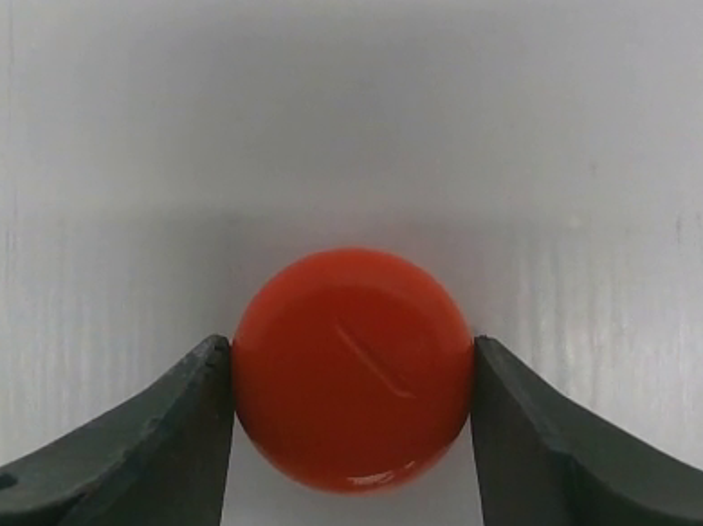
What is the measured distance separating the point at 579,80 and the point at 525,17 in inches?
0.71

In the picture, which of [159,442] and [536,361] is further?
[536,361]

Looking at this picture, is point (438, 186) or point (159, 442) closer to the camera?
point (159, 442)

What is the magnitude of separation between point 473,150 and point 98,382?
0.318ft

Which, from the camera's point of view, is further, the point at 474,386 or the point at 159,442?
the point at 474,386

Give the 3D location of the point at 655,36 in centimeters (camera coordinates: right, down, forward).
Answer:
(6.5, -4.9, 15.0)

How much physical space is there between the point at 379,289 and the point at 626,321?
57mm

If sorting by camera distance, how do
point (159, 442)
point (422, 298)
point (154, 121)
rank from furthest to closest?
point (154, 121) > point (422, 298) > point (159, 442)

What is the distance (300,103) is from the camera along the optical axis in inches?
6.04

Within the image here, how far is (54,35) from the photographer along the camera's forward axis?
0.156 metres

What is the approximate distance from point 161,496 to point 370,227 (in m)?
0.078

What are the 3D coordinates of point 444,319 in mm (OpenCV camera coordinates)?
(18, 11, 134)

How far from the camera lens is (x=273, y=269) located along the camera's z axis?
6.05 inches

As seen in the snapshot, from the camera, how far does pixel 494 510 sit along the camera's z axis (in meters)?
0.125

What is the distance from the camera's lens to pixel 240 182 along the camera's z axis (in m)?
0.154

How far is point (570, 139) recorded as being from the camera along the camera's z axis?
0.494ft

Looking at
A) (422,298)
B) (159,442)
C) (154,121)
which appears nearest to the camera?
(159,442)

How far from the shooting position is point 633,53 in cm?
15.0

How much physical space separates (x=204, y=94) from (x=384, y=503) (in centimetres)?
9.8

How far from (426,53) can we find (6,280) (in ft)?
0.346

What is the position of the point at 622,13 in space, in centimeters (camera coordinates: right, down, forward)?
(5.8, -5.4, 15.0)

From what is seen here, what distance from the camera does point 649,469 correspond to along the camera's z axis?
0.265 ft

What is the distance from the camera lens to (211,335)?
0.147 m
